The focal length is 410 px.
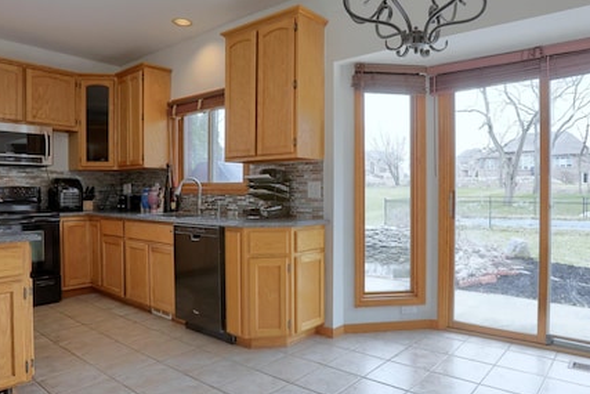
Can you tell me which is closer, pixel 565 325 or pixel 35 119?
pixel 565 325

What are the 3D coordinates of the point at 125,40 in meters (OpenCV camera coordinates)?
(-1.74, -1.64, 4.55)

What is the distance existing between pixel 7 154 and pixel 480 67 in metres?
4.49

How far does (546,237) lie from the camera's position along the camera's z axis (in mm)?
2707

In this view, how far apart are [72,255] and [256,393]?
3.11m

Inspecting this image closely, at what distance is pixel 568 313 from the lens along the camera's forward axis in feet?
8.73

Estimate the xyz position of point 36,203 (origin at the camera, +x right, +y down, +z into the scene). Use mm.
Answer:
(-2698, 71, 4751)

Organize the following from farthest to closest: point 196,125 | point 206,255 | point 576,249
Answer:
point 196,125
point 206,255
point 576,249

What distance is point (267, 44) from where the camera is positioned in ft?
10.5

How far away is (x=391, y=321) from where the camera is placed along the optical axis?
3.22 meters

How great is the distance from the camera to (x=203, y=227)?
321 cm

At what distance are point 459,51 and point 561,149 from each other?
3.30ft

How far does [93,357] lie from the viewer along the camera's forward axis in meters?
2.95

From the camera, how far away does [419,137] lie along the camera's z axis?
3.18m

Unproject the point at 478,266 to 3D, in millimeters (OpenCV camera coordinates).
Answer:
(1446, 542, 3065)

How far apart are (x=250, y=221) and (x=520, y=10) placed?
2.25m

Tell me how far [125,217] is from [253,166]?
1368 millimetres

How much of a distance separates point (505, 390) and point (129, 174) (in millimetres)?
4686

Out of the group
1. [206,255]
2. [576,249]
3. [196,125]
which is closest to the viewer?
[576,249]

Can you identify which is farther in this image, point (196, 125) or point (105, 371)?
point (196, 125)

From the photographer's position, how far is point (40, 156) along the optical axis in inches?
184

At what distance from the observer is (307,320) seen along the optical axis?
10.1 feet

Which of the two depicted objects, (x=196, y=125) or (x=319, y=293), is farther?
(x=196, y=125)
